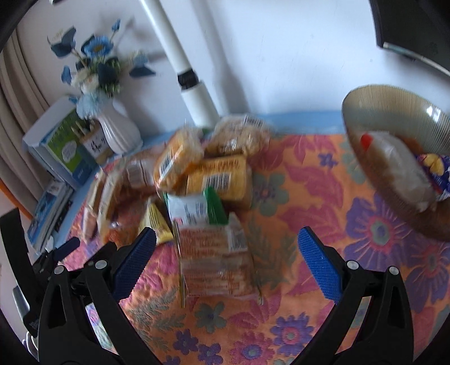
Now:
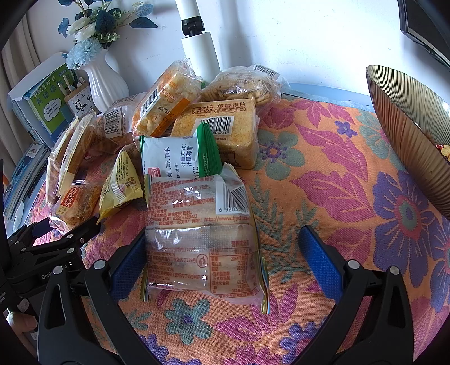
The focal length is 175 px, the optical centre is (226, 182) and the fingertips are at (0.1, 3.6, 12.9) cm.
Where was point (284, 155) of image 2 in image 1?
[273, 195]
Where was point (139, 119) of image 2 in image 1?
[159, 178]
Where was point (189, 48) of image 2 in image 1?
[188, 100]
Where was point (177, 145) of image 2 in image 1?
[192, 202]
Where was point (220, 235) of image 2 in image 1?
[232, 263]
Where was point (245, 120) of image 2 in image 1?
[239, 176]
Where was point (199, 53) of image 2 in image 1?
[197, 104]
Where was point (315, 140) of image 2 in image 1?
[299, 177]
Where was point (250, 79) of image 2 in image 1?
[242, 134]
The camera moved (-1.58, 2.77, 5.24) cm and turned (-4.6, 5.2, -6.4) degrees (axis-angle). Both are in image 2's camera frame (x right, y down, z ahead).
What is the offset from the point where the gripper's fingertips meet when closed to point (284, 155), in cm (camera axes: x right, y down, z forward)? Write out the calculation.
Match in image 1: (273, 195)
Lens distortion: too large to triangulate
Depth by eye: about 14.4 cm
Right of the camera: about 5.0 cm
Down from the camera: about -2.3 cm
Offset = (right, down, depth) - fingertips = (5.0, -2.3, 14.4) - (0.1, 3.6, 12.9) = (4.9, -5.9, 1.5) cm
Between the fingers? no
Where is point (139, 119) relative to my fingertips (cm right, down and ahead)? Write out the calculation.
Match in image 1: (159, 178)
Lens distortion: too large to triangulate
Depth by eye: about 13.9 cm
Right of the camera: about -8.0 cm
Down from the camera: about -5.7 cm
Offset = (right, down, depth) - fingertips = (-8.0, -5.7, 13.9) - (0.1, 3.6, 12.9) = (-8.1, -9.3, 1.0) cm
Between the fingers? no
